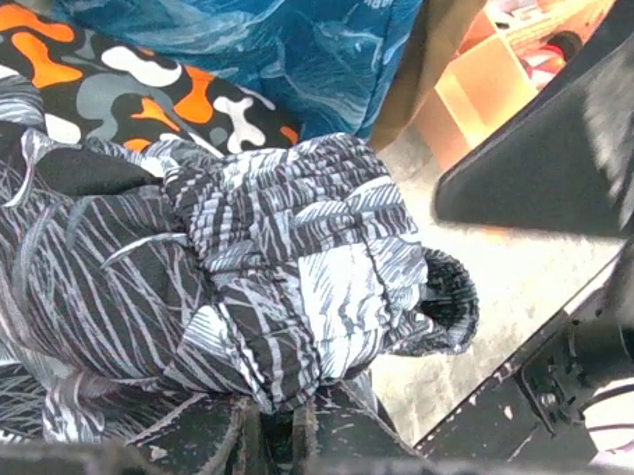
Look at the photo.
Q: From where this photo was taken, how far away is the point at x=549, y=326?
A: 0.590 metres
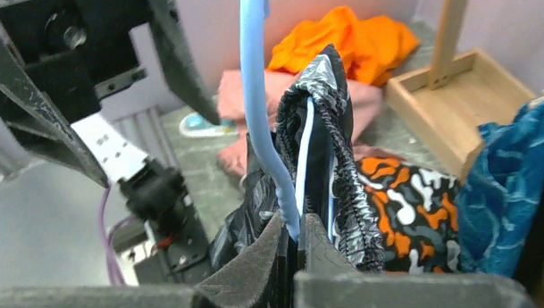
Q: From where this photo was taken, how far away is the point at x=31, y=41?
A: 0.259 metres
